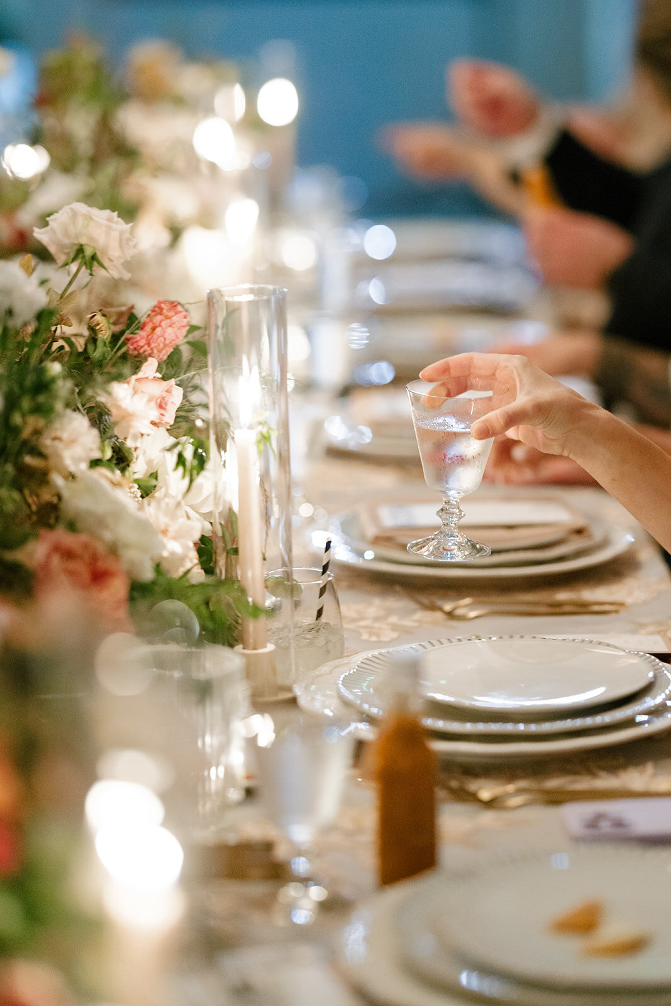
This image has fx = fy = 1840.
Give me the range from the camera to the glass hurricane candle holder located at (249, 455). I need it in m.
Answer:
1.378 m
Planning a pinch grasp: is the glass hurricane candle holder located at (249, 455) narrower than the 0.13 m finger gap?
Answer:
Yep
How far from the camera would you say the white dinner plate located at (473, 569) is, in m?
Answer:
1.676 m
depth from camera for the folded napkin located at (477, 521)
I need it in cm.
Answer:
176.7 cm
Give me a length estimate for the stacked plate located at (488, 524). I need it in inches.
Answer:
11.1 in
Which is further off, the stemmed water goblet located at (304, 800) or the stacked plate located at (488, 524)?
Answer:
The stacked plate
